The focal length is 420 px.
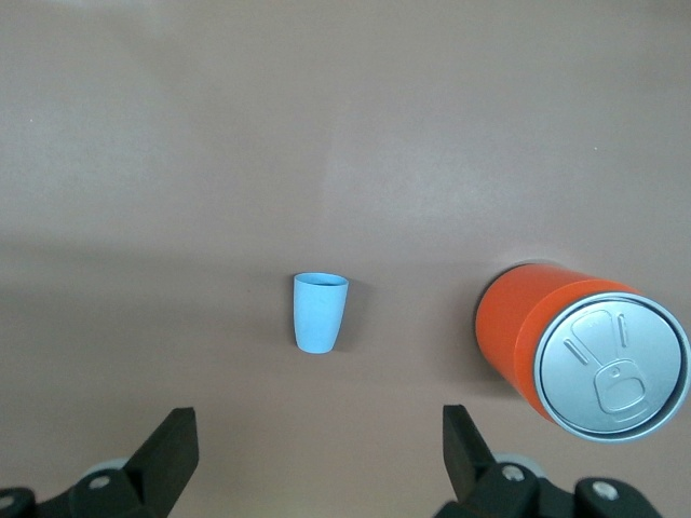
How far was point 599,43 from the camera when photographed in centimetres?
58.6

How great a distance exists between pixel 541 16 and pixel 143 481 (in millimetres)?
704

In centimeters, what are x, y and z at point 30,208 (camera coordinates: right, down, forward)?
(-49.3, -8.1, 64.2)

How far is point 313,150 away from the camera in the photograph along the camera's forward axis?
0.618 meters

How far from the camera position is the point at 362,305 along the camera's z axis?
0.643 m

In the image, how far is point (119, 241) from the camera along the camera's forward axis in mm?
644

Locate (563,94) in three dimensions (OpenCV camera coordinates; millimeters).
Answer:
(309, -239, 596)

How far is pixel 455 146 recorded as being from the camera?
610mm

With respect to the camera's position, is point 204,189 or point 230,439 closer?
point 204,189

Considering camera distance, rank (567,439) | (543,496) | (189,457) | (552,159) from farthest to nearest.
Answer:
(567,439)
(552,159)
(189,457)
(543,496)

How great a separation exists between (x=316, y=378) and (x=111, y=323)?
33.7 cm

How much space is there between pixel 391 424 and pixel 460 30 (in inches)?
23.64

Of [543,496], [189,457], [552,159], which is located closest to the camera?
[543,496]

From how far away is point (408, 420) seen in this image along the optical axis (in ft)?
2.168

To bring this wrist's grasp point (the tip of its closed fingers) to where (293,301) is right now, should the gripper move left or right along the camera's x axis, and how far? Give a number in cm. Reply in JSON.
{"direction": "left", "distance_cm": 7.4}

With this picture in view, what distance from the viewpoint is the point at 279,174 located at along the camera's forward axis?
2.047 ft

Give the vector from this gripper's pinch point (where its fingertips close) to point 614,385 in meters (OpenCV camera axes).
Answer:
(0.294, 0.073, 0.276)

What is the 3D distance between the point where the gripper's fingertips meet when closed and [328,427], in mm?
545

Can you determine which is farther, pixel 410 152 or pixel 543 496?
pixel 410 152

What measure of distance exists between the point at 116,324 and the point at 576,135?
29.80 inches

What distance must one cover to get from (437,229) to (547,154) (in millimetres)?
192

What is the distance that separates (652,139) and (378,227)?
1.363 feet

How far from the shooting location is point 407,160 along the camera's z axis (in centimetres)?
61.4

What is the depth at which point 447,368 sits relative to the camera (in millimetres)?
649

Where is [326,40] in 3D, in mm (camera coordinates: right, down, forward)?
(-31, -318, 599)

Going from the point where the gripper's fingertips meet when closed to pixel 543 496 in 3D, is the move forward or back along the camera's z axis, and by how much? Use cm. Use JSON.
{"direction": "back", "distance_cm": 6.3}

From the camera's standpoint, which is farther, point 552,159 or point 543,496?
point 552,159
